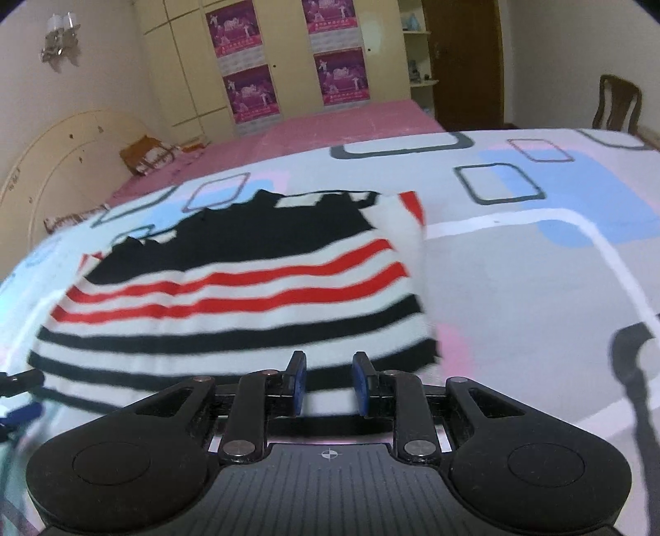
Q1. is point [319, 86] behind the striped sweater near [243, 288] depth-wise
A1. Yes

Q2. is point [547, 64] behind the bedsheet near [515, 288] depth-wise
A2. Yes

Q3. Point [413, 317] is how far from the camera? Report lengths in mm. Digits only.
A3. 190

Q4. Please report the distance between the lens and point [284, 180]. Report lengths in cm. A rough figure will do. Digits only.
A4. 44

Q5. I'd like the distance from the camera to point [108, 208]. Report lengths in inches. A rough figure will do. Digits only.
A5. 50

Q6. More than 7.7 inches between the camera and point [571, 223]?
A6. Yes

